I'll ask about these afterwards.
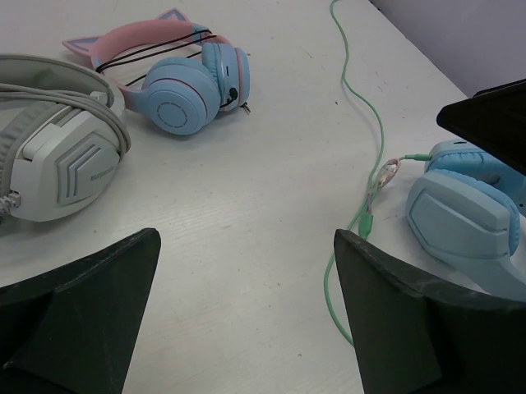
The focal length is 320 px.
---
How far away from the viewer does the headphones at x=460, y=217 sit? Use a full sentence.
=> From the viewpoint of this photo, the headphones at x=460, y=217 are 32.2 cm away.
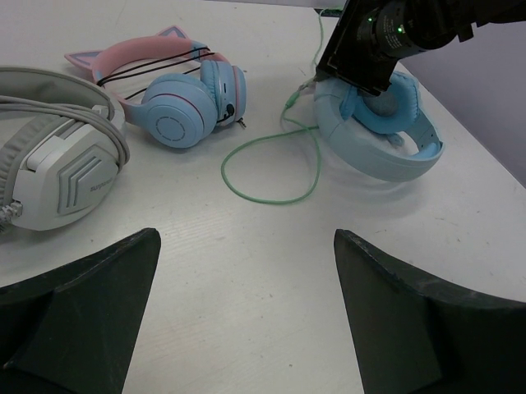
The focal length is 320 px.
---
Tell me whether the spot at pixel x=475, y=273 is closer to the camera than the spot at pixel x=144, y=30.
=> yes
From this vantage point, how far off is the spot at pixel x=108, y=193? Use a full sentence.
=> The distance from the camera to the spot at pixel x=108, y=193 comes out to 34.0 cm.
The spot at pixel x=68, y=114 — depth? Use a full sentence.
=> From where the picture was taken, the spot at pixel x=68, y=114 is about 26.1 cm away.
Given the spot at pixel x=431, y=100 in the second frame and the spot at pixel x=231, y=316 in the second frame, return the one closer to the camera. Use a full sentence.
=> Comparing the spot at pixel x=431, y=100 in the second frame and the spot at pixel x=231, y=316 in the second frame, the smaller distance from the camera belongs to the spot at pixel x=231, y=316 in the second frame.
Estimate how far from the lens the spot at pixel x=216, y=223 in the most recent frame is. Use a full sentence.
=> The depth of the spot at pixel x=216, y=223 in the most recent frame is 35.4 cm.
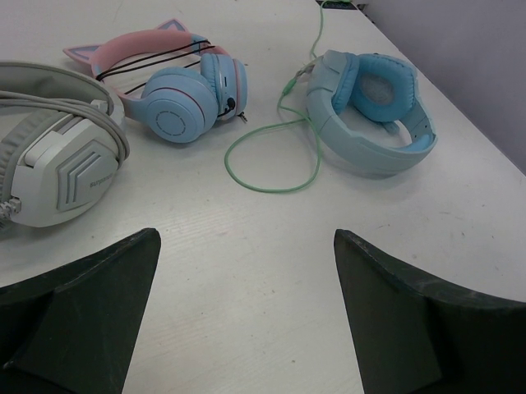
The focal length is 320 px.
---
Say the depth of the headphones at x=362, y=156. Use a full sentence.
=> The headphones at x=362, y=156 appear at a camera distance of 40.5 cm.
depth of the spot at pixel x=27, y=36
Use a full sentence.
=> The camera sees the spot at pixel x=27, y=36 at a depth of 42.7 cm.
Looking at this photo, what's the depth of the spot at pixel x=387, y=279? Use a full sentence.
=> Along the camera's viewing axis, the spot at pixel x=387, y=279 is 8.7 cm out.
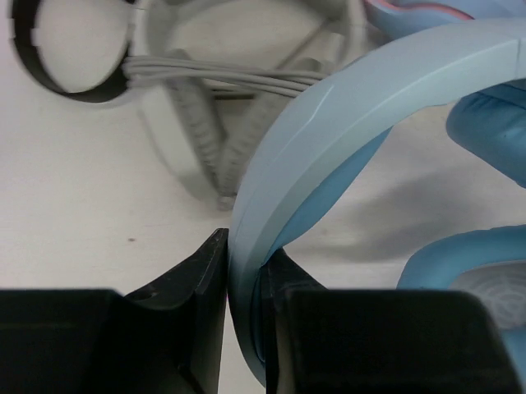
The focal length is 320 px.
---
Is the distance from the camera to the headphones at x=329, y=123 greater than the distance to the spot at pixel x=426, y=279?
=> no
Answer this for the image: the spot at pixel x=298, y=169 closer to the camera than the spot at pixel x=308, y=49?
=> yes
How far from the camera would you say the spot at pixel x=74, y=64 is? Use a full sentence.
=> The estimated depth of the spot at pixel x=74, y=64 from the camera is 32.3 cm.
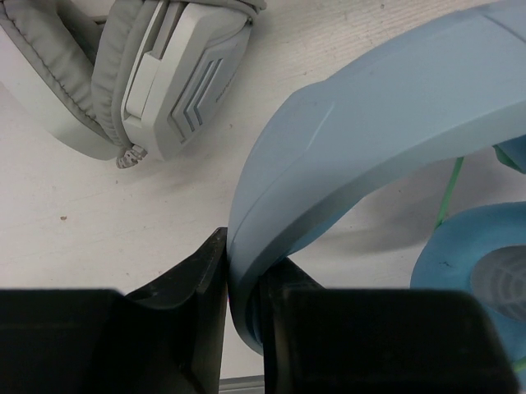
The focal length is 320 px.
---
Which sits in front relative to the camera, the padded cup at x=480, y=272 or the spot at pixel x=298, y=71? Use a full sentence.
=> Comparing how far the padded cup at x=480, y=272 and the spot at pixel x=298, y=71 are from the camera, the nearer is the padded cup at x=480, y=272.
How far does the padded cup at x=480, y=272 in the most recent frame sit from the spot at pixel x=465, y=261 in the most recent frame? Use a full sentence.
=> The distance separating the spot at pixel x=465, y=261 in the most recent frame and the padded cup at x=480, y=272 in the most recent frame is roughly 0.9 cm.
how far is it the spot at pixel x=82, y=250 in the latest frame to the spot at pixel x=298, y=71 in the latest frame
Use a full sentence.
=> Between the spot at pixel x=82, y=250 in the latest frame and the spot at pixel x=298, y=71 in the latest frame, the distance is 25.9 cm.
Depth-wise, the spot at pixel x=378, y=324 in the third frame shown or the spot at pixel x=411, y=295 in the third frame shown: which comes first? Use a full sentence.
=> Comparing the spot at pixel x=378, y=324 in the third frame shown and the spot at pixel x=411, y=295 in the third frame shown, the smaller distance from the camera belongs to the spot at pixel x=411, y=295 in the third frame shown.
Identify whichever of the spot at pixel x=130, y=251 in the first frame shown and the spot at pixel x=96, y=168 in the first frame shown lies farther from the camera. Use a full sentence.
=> For the spot at pixel x=130, y=251 in the first frame shown versus the spot at pixel x=96, y=168 in the first frame shown, the deeper object is the spot at pixel x=96, y=168 in the first frame shown.
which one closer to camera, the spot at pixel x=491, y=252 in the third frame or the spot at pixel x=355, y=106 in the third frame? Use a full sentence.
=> Of the spot at pixel x=491, y=252 in the third frame and the spot at pixel x=355, y=106 in the third frame, nearest the camera position is the spot at pixel x=491, y=252 in the third frame.
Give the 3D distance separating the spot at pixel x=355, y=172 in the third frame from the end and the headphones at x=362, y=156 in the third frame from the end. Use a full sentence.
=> The 3D distance between the spot at pixel x=355, y=172 in the third frame from the end and the headphones at x=362, y=156 in the third frame from the end comes to 4.6 cm.
